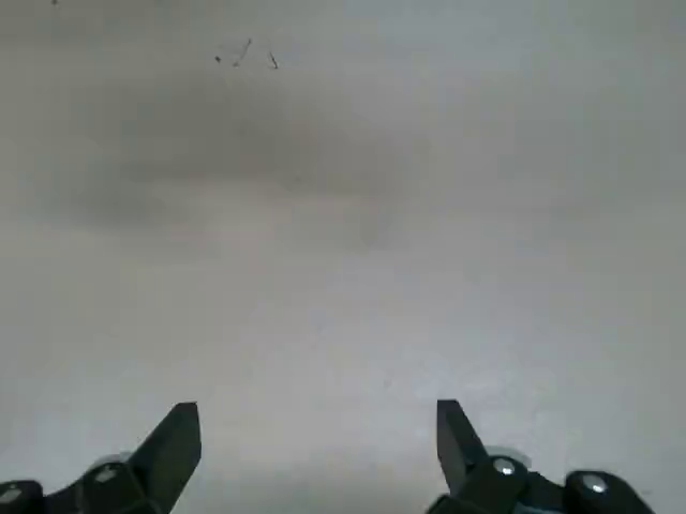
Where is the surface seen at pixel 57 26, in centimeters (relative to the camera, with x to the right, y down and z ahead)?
(-14.2, -11.5, 20.4)

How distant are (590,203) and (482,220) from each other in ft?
0.201

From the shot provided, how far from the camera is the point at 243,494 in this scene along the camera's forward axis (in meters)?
0.249

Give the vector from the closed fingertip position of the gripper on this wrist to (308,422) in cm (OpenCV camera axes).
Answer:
(-1.3, 4.2, 8.8)

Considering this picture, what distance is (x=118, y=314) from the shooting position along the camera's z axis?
0.228 m

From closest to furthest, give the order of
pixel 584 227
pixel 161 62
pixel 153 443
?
pixel 153 443
pixel 161 62
pixel 584 227

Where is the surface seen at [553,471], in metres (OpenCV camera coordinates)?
(0.130, 0.133, 0.256)

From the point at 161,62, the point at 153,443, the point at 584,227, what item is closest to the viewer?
the point at 153,443

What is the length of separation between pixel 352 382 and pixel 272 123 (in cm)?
15.1

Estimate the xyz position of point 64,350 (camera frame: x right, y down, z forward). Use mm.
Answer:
(-156, 51, 230)

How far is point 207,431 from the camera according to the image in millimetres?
242

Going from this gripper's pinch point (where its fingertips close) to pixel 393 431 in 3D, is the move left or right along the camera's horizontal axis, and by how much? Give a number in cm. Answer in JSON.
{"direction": "right", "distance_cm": 3.8}

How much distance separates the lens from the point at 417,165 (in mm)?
223

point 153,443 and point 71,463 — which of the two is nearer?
point 153,443

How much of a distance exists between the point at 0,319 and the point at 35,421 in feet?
0.203

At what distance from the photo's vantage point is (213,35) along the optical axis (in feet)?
0.682

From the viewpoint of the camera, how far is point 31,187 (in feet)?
0.707

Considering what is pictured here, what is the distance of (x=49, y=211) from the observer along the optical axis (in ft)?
0.714

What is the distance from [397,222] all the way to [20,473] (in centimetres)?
26.1

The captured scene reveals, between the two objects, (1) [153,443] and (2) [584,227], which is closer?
(1) [153,443]

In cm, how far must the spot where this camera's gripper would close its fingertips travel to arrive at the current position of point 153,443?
6.2

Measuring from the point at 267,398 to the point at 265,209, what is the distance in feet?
0.359

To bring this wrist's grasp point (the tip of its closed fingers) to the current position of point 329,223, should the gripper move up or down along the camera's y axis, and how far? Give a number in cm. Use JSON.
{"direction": "up", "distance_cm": 7.4}

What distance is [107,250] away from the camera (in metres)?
0.222

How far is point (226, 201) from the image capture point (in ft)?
0.726

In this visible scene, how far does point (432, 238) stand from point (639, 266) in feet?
0.402

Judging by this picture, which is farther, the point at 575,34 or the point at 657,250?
the point at 657,250
